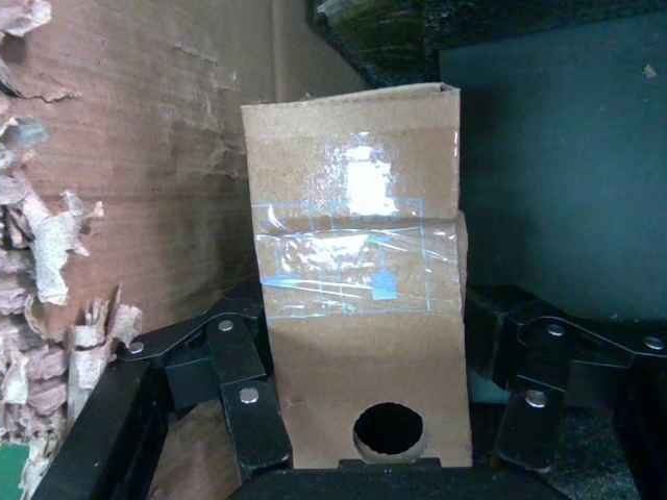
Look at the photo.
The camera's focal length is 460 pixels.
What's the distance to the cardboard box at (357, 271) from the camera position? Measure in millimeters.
120
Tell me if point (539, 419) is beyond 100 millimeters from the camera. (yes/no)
No
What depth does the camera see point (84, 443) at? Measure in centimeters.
8.4
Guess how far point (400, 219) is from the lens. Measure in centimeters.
11.6
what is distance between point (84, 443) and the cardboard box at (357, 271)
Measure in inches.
2.8
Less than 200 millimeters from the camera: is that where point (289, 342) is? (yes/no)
Yes
